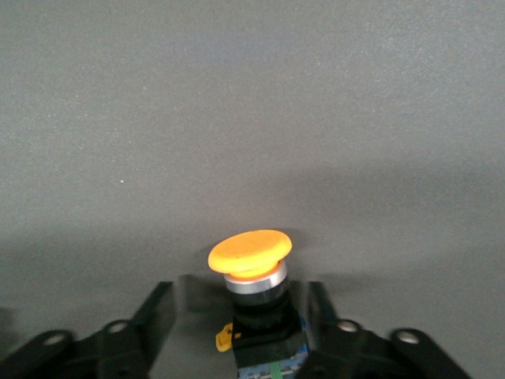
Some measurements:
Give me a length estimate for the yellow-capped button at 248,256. It's 4 cm long.
